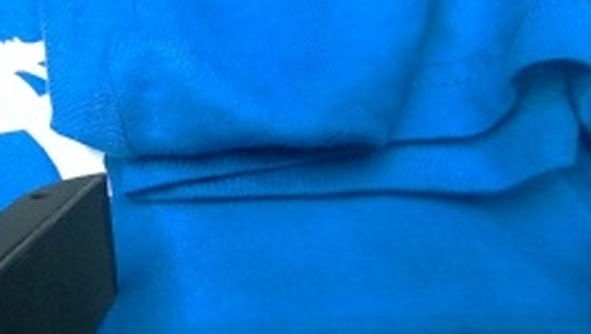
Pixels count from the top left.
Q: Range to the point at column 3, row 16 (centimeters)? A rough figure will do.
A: It's about 11 centimeters away.
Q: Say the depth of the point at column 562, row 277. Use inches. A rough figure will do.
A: It's roughly 3 inches from the lens.
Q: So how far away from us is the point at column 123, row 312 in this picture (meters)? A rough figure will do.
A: Roughly 0.08 meters from the viewpoint.
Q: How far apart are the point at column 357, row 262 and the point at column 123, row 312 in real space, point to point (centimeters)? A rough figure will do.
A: They're about 4 centimeters apart.
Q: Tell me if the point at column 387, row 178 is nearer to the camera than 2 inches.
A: No.
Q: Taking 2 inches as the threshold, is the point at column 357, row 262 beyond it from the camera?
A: Yes.
